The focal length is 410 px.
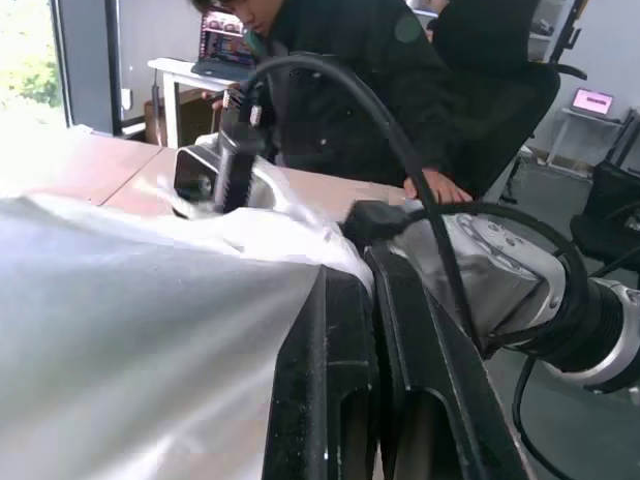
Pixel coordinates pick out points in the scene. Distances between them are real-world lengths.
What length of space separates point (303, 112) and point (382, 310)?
0.840 m

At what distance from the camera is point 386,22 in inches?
33.64

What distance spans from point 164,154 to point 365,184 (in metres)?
0.331

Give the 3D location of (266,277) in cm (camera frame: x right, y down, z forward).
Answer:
(-1.3, 0.9, 9.6)

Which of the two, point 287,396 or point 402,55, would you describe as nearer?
point 287,396

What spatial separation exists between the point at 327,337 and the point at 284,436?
0.053 feet

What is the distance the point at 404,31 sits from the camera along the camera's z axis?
0.858 metres

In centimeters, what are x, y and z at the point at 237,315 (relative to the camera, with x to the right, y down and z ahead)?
(-2.0, 1.8, 9.7)

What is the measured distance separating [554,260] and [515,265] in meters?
0.033

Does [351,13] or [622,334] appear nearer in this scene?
[622,334]

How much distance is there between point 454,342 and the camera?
6.6cm

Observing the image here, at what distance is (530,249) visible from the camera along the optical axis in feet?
0.776

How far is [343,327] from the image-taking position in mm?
68

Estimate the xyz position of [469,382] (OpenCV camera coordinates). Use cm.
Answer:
(2.2, 2.1, 6.0)

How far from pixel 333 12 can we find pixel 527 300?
0.826 metres

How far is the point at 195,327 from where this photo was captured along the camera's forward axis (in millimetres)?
97

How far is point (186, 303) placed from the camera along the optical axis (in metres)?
0.097

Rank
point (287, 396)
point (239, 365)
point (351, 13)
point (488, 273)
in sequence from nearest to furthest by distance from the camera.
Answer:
point (287, 396) < point (239, 365) < point (488, 273) < point (351, 13)

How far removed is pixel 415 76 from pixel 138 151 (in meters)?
0.576

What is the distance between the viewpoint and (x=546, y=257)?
0.236 metres

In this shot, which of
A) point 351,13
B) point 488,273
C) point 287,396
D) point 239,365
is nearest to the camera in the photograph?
point 287,396

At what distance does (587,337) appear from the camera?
0.231 m
